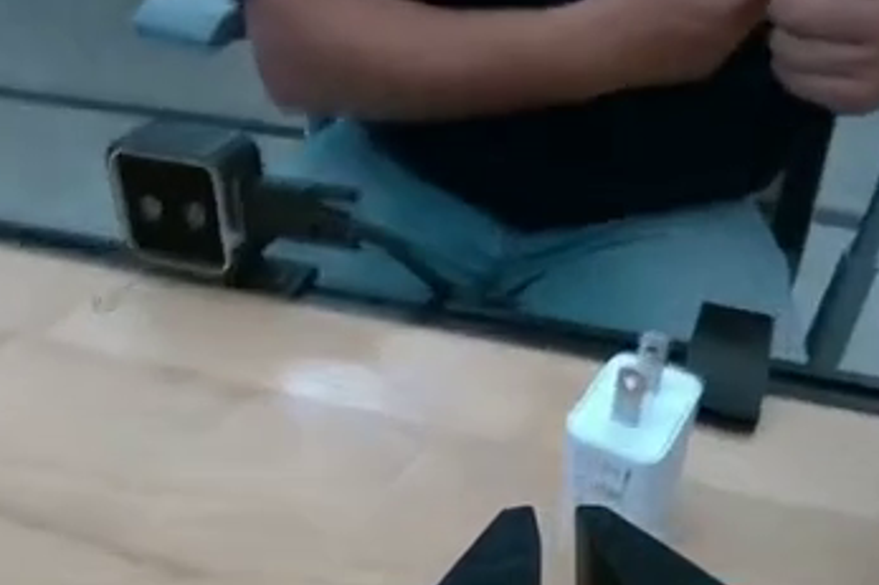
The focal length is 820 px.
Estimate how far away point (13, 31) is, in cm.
285.2
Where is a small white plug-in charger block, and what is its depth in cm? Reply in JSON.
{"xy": [632, 419], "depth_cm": 18.7}
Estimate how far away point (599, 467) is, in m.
0.186
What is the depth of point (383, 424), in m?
0.249
